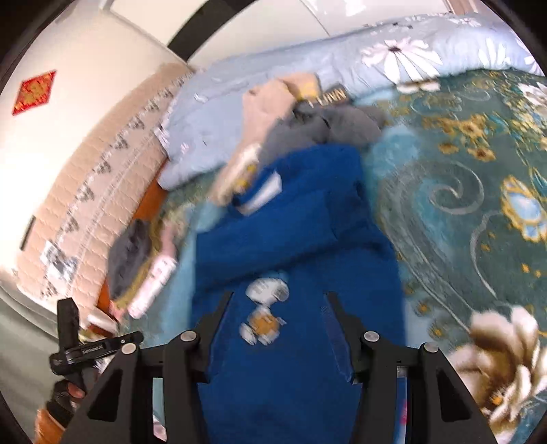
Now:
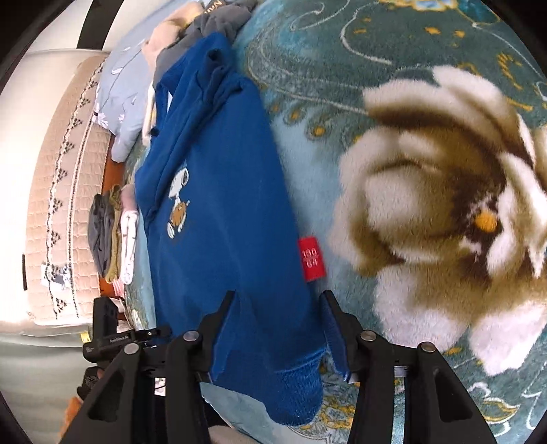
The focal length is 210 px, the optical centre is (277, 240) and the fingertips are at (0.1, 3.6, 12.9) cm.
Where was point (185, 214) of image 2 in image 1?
[276, 332]
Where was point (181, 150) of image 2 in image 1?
[286, 262]
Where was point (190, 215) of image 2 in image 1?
[282, 336]
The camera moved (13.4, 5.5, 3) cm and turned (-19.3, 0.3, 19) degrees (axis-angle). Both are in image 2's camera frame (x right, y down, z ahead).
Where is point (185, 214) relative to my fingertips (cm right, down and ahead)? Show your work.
Match in image 1: (276, 332)
Lens distortion: too large to triangulate
Depth by eye ≈ 23.4 cm
Right of the camera ≈ -11.1 cm
Down from the camera ≈ -3.2 cm
From the fingertips = (right, down, depth) − fingertips = (-11.1, -3.2, 23.4) − (0.1, 3.6, 12.9) = (-11.2, -6.8, 10.5) cm
Is that point where the fingertips would close? no
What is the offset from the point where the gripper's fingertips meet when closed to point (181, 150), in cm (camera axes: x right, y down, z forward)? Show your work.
Match in image 1: (286, 262)
Lens distortion: too large to triangulate
Depth by eye ≈ 23.8 cm
Right of the camera ≈ -12.8 cm
Down from the camera ≈ -11.9 cm
From the fingertips = (right, down, depth) − fingertips = (-12.8, -11.9, 23.8) − (0.1, 3.6, 12.9) = (-12.9, -15.5, 10.9) cm
Is that point where the fingertips would close? no
